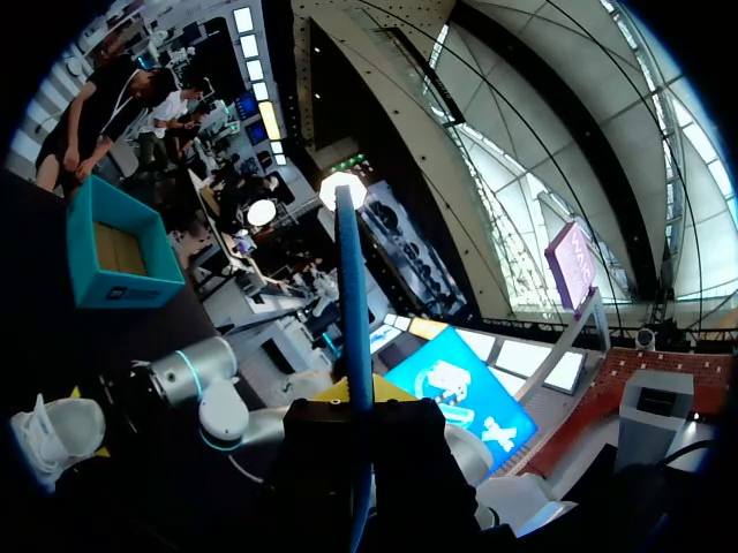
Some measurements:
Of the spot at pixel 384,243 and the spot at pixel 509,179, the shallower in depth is the spot at pixel 509,179.
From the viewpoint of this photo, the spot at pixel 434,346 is 1.57m away.
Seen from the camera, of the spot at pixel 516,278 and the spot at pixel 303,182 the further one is the spot at pixel 303,182.
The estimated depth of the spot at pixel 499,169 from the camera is 4.16m.
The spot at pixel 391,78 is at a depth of 4.29m.
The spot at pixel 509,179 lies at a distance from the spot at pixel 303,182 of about 5.15m.
